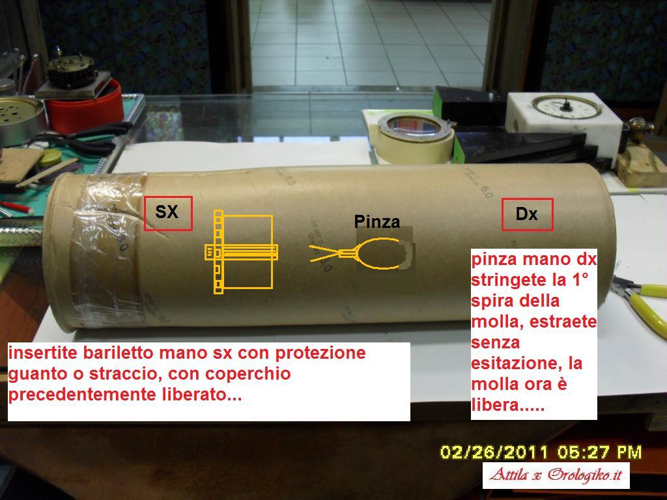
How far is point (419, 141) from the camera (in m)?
0.975
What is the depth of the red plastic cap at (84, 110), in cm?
100.9
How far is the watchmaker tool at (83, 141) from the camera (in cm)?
97.2
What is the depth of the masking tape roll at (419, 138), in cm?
99.3
